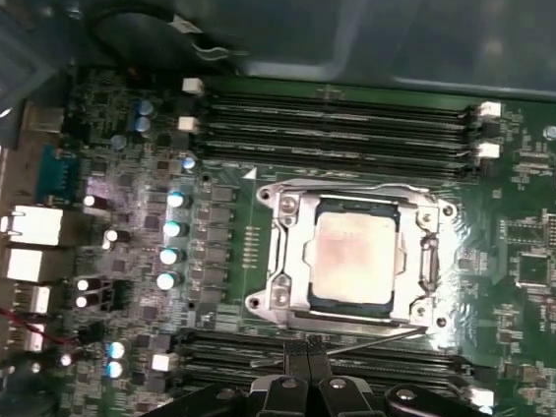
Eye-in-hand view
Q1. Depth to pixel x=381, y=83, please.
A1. The camera is 0.204 metres from pixel x=381, y=83.

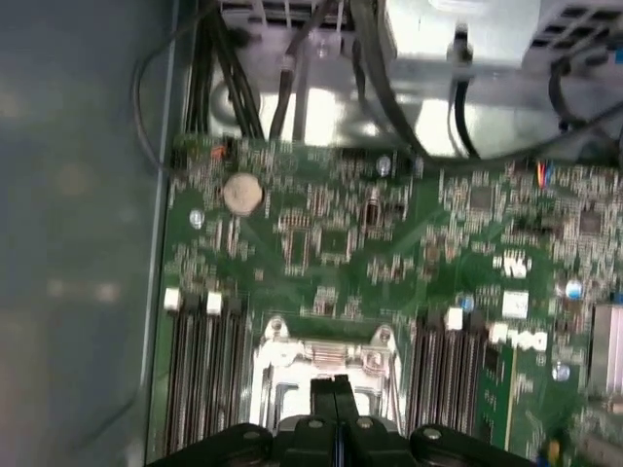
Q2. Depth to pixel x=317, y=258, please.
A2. The camera is 0.200 metres from pixel x=317, y=258.

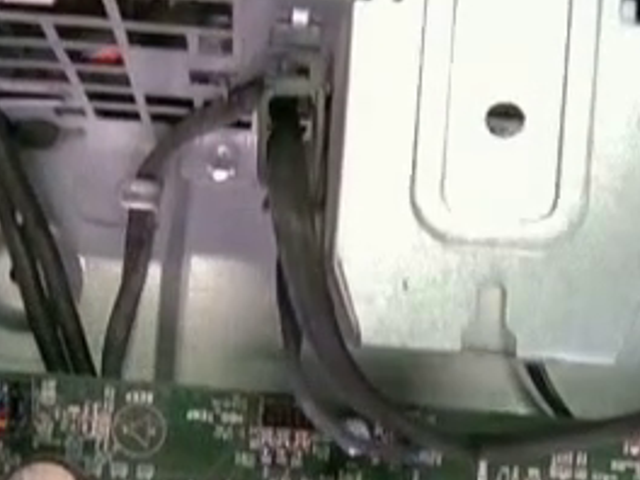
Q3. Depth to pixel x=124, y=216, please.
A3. The camera is 0.243 metres from pixel x=124, y=216.

